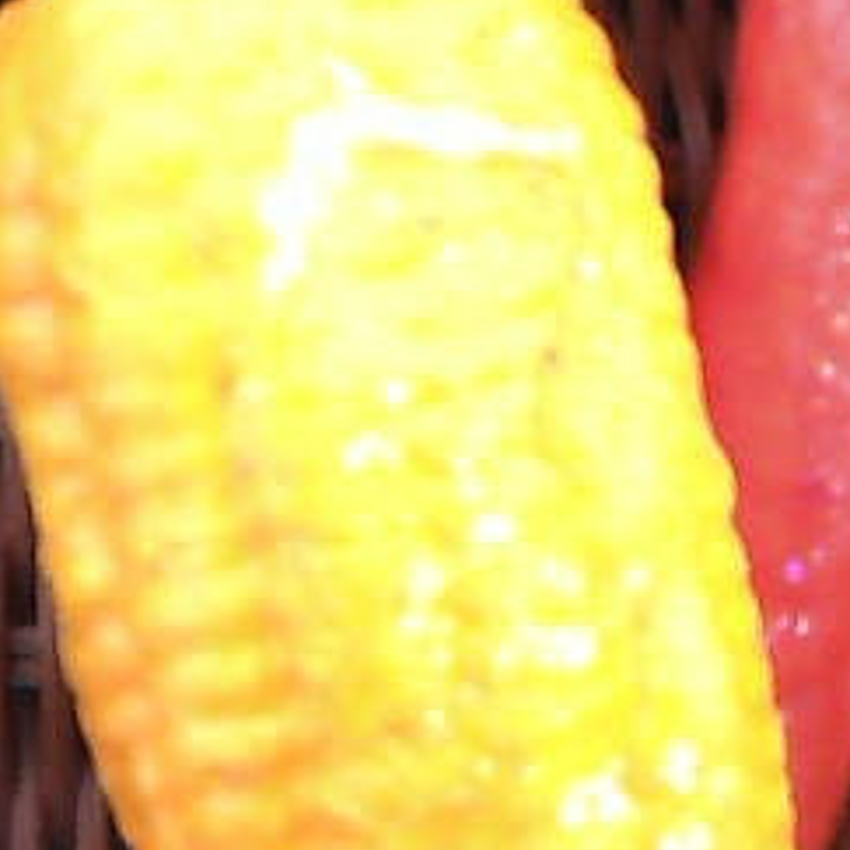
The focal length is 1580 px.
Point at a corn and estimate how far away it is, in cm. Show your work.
Position in the image: (428, 697)
Edges: (95, 759), (754, 598)
Apparent span = √((754 - 95)² + (759 - 598)²) = 678 px
True span ≈ 4.0 cm
Depth = focal length · true span / apparent span = 1580 · 4.0 / 678 = 9.3 cm
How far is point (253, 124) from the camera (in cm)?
8.2
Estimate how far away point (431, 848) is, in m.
0.087
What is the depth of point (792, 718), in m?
0.136
